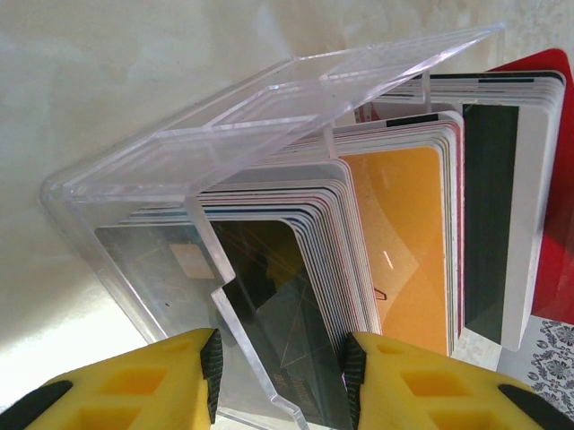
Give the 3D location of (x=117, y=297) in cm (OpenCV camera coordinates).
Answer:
(-4.9, 2.4, 10.5)

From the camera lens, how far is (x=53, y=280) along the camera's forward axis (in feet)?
0.302

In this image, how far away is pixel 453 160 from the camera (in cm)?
8.6

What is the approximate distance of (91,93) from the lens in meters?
0.088

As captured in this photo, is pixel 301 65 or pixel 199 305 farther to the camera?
pixel 301 65

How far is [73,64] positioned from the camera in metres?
0.084

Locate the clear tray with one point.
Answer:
[269,107]

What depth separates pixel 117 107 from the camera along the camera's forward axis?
9.3 centimetres

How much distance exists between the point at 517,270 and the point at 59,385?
0.126 m

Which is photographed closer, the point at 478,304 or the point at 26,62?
the point at 26,62

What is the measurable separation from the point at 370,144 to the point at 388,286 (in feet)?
0.150

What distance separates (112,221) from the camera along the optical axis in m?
0.089

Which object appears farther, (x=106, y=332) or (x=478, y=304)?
(x=478, y=304)

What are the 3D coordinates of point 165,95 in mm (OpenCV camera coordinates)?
(-33, -35, 101)

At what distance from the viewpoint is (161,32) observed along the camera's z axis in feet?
0.315

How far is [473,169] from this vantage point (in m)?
0.102

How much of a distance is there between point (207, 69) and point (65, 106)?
0.138 feet

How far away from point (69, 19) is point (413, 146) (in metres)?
0.086
